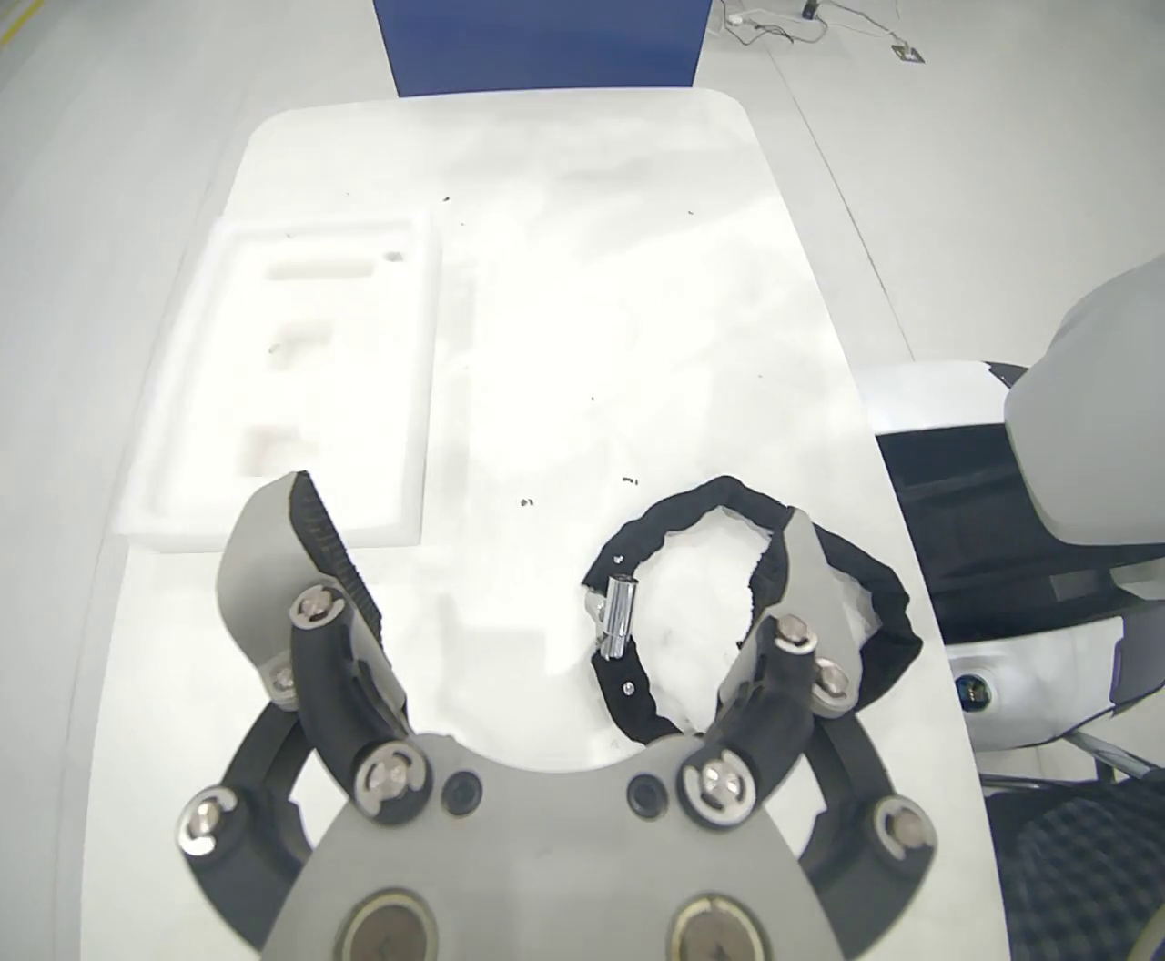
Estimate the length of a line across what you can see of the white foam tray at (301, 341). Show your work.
Real span ≈ 22.3 cm
Edge pixels: (158, 373), (429, 393)
Apparent span = √((429 − 158)² + (393 − 373)²) = 272 px
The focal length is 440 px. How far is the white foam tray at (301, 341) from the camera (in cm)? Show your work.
Distance = focal length × real span / apparent span = 440 × 22.3 / 272 = 36.1 cm
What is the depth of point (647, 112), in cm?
50.3
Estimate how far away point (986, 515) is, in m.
0.606
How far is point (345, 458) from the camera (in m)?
0.308
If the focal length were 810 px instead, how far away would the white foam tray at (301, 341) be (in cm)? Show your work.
Distance = focal length × real span / apparent span = 810 × 22.3 / 272 = 66.4 cm
